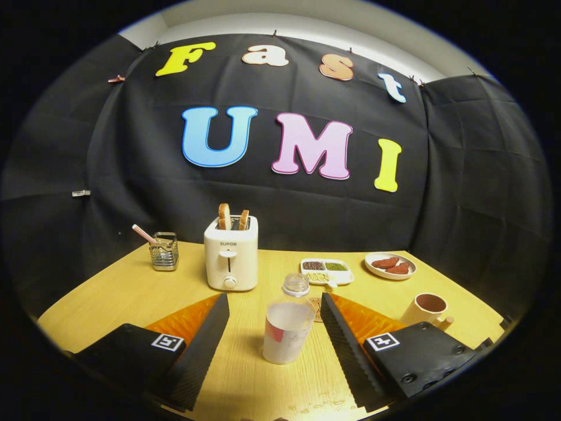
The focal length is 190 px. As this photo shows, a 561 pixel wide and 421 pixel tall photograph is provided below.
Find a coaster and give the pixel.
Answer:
[315, 307]

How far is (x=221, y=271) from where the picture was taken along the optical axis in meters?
0.384

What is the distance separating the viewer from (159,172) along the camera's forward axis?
644mm

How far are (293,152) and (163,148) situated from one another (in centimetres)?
54.0

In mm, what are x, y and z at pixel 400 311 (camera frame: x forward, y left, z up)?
(329, -291, -275)

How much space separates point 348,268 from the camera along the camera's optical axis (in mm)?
553

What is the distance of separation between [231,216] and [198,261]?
191 millimetres

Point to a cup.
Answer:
(426, 309)

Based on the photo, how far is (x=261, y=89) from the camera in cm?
69.7

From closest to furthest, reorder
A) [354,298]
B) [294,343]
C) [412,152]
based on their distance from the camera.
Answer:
1. [294,343]
2. [354,298]
3. [412,152]

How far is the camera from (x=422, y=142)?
0.908 meters

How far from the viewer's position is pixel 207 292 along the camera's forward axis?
1.234ft

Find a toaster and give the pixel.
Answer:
[231,254]

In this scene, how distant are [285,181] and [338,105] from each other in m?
0.528

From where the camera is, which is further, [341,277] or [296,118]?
[296,118]

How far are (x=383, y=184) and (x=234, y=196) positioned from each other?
0.716 meters

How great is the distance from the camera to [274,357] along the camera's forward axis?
0.629 ft

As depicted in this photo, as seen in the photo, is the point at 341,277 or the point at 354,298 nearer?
the point at 354,298

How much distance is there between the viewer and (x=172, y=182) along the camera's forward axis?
66.2 centimetres

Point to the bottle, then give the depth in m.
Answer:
(287,324), 0.175 m

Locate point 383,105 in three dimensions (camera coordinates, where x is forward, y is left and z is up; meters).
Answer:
(0.824, -0.587, 0.700)
